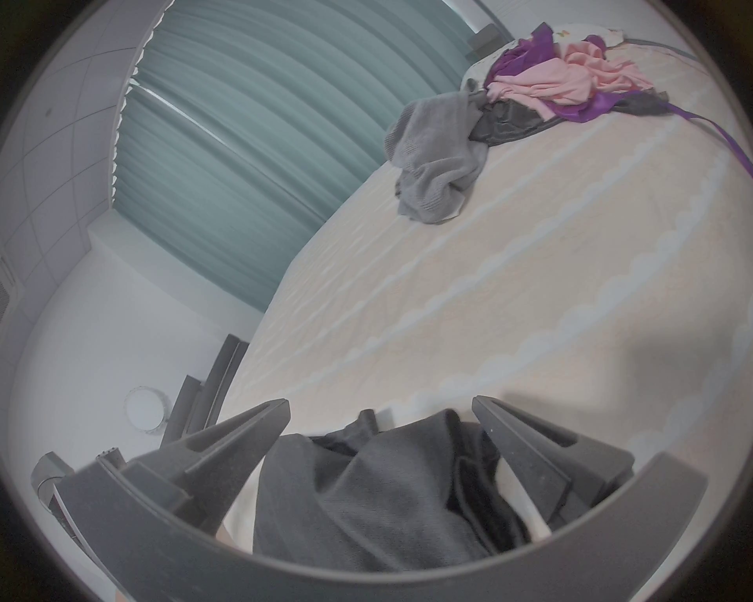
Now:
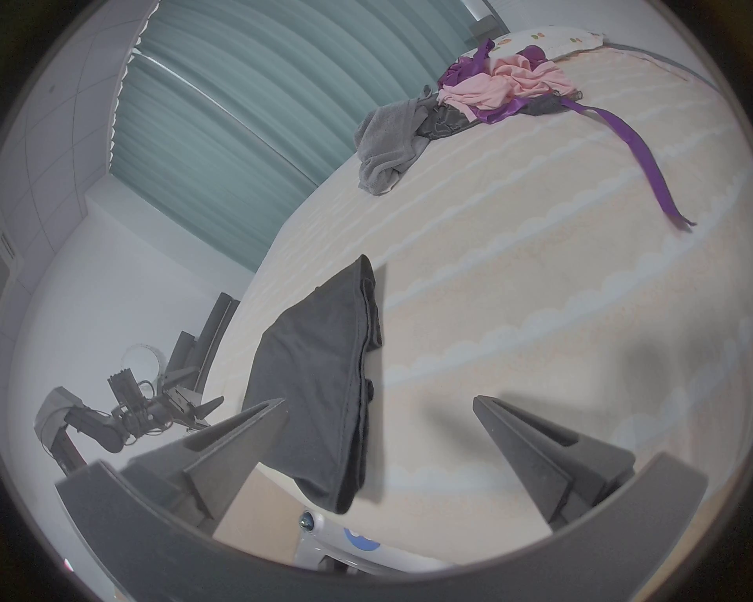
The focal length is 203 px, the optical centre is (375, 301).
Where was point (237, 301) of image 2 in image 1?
[245, 342]
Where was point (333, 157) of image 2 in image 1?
[341, 190]
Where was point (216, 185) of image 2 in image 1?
[220, 223]
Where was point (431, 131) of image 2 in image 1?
[491, 133]
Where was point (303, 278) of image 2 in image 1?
[323, 355]
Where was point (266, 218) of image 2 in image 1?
[273, 256]
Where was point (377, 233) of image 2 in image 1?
[473, 296]
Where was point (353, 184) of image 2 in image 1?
[381, 210]
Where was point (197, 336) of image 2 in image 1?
[203, 381]
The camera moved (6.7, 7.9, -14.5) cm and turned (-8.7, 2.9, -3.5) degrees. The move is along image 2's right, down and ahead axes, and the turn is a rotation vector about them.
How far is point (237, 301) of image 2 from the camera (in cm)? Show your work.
Same point in image 1: (245, 342)
Lens distortion: too large to triangulate
Depth ≈ 226.1 cm
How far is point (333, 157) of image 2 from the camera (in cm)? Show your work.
Same point in image 1: (341, 190)
Lens distortion: too large to triangulate
Depth ≈ 135.4 cm
